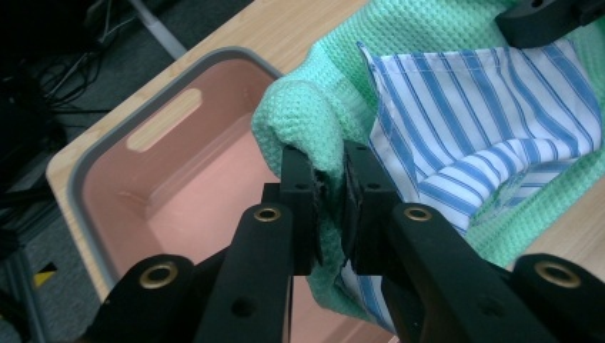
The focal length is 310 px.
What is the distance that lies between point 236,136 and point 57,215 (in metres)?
1.21

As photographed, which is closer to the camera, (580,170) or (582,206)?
(580,170)

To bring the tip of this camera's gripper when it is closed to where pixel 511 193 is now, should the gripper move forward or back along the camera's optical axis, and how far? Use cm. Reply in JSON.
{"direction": "forward", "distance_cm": 2.1}

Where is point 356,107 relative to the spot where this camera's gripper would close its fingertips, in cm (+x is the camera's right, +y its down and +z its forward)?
(1.3, -2.9, 1.9)

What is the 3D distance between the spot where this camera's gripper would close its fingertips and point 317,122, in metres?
0.03

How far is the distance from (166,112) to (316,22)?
227 mm

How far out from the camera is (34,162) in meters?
1.27

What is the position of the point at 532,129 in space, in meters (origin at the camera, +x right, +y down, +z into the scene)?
(0.096, -0.018, 0.128)

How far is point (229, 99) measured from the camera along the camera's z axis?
1.047 ft

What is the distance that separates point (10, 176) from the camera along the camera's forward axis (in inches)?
47.34

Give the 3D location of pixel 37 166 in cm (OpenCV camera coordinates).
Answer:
(-109.0, -2.2, 126.4)

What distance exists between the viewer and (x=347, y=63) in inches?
5.24

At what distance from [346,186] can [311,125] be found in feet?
0.07

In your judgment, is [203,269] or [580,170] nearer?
[203,269]

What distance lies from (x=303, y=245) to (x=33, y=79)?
6.673 feet

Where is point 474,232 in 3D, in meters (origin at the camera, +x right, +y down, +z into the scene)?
(0.074, 0.026, 0.132)

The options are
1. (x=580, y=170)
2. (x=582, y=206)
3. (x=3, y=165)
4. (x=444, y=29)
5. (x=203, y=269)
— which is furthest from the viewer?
(x=3, y=165)

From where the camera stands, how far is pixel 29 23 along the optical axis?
4.237 ft

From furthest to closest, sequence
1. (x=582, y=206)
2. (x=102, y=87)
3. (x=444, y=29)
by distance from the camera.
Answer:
(x=102, y=87) → (x=582, y=206) → (x=444, y=29)

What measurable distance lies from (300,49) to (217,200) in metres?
0.21

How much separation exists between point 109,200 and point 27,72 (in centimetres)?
182.6

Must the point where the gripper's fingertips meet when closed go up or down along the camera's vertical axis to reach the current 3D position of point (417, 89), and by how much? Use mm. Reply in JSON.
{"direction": "up", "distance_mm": 35}

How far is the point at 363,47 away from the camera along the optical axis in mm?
128

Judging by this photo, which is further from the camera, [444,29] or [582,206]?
[582,206]

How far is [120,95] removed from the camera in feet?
4.64

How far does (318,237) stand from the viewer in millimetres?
87

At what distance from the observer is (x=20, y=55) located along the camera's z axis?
1487mm
